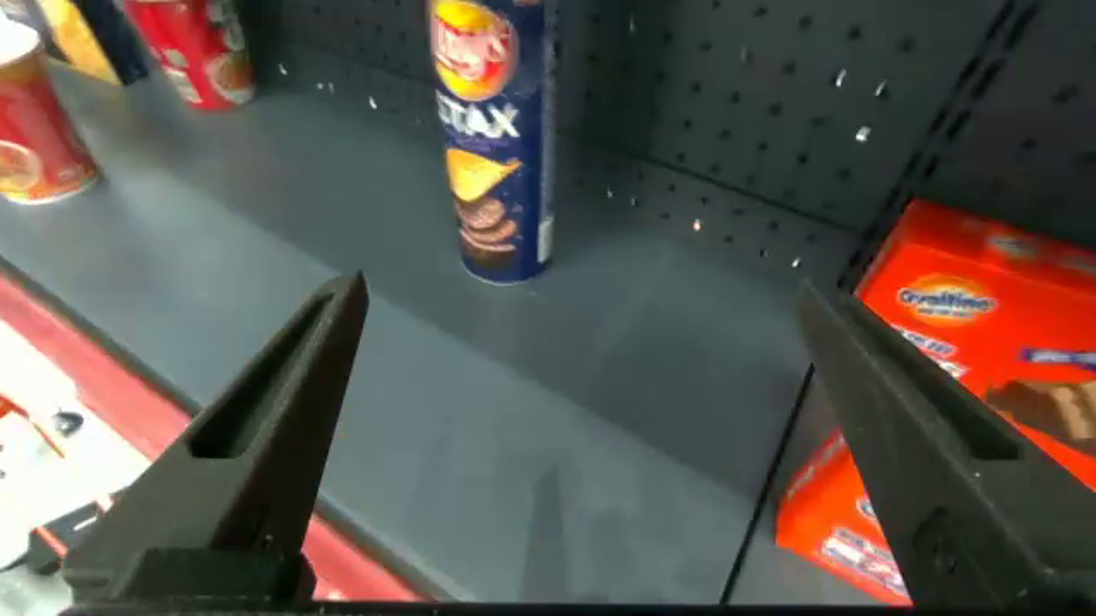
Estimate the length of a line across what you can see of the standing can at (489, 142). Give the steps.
Physical span ≈ 6.2 cm
Endpoints: (446, 142), (553, 142)
Span in the image = 553 − 446 = 107 px
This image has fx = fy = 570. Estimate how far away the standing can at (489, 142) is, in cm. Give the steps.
Distance = focal length × physical span / span in the image = 570 × 6.2 / 107 = 33.0 cm
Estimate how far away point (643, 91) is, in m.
0.383
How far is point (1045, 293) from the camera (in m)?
0.285
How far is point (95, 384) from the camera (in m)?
0.361
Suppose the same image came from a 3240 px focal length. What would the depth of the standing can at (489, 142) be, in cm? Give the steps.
Distance = focal length × physical span / span in the image = 3240 × 6.2 / 107 = 187.7 cm
